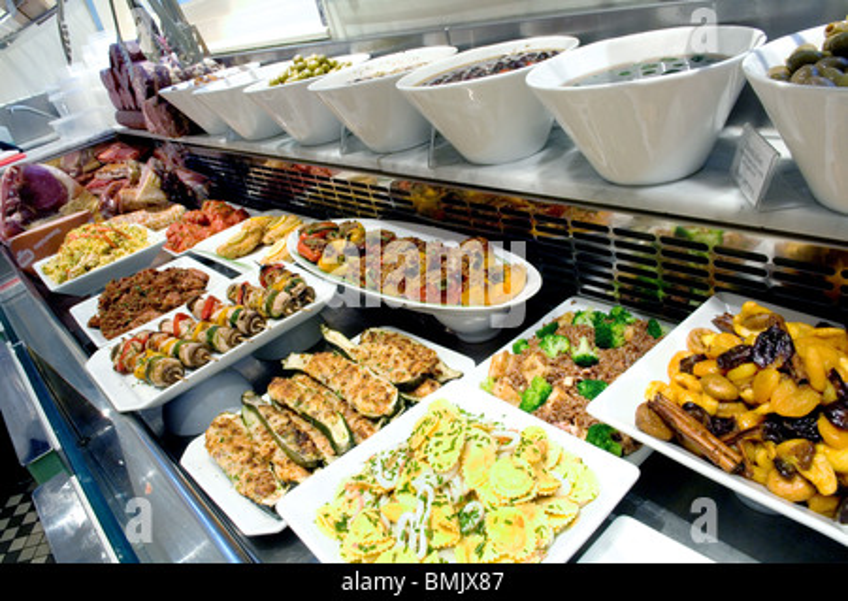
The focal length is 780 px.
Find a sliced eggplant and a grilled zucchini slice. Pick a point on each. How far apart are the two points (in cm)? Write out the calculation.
Sliced eggplant: pixel (394, 357), depth: about 92.3 cm
Grilled zucchini slice: pixel (349, 381), depth: about 91.1 cm
Offset across the image: about 5.9 cm
Depth offset = 92.3 - 91.1 = 1.2 cm
Total distance = sqrt(offset across the image^2 + depth offset^2) = sqrt(5.9^2 + 1.2^2) = 6.0 cm
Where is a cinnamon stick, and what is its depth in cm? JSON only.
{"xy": [698, 434], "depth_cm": 63.9}
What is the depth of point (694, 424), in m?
0.65
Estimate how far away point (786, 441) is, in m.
0.62
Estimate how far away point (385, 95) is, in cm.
92.2
